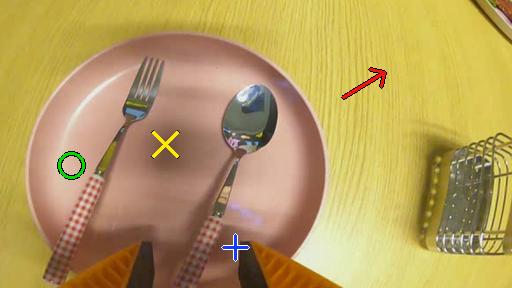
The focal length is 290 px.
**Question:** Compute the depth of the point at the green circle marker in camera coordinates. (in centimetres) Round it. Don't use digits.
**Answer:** Seventeen centimetres

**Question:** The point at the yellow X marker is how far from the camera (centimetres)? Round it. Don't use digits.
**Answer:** Nineteen centimetres

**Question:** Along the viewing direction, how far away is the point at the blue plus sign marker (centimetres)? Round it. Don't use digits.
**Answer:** Seventeen centimetres

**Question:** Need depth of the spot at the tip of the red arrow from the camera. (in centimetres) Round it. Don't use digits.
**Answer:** Twenty-four centimetres

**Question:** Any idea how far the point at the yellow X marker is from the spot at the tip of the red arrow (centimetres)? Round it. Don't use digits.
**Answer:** Twenty centimetres

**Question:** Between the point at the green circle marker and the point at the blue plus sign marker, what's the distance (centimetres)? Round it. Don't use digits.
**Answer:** Thirteen centimetres

